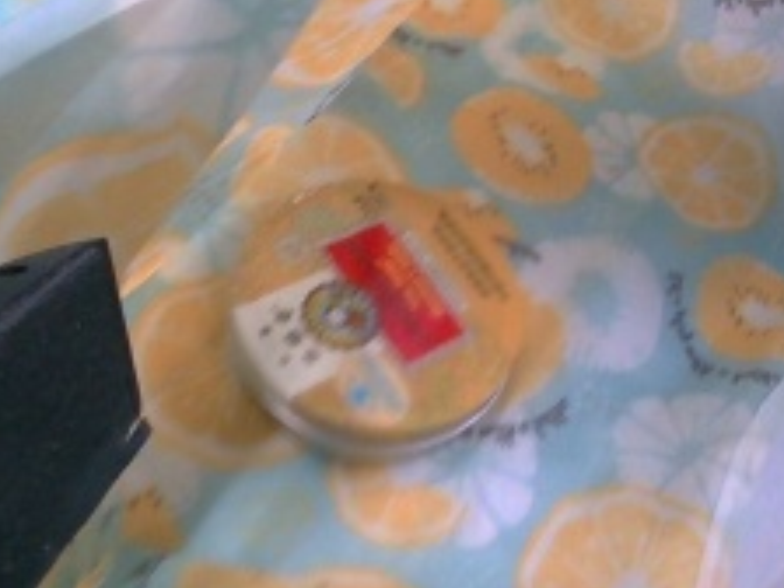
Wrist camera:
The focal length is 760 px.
- How wide must the gripper open to fit around the round tin at x=379, y=302 in mm? Tell me briefly.
- Edge to edge, the round tin at x=379, y=302 spans 69 mm.
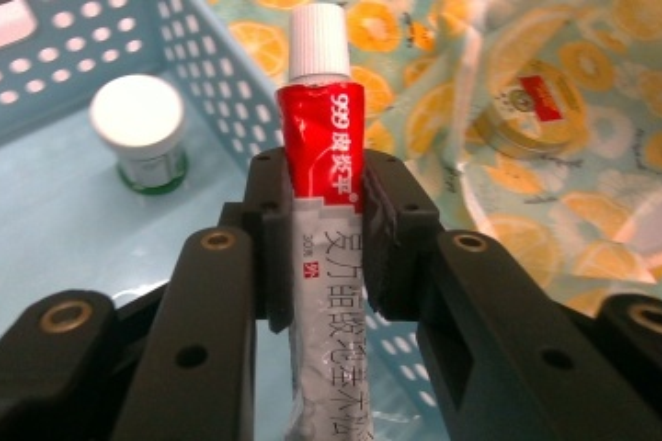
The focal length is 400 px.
- How wide must the gripper open to fit around the little jar at x=136, y=107 in mm? Tell me briefly.
- Edge to edge, the little jar at x=136, y=107 spans 35 mm.
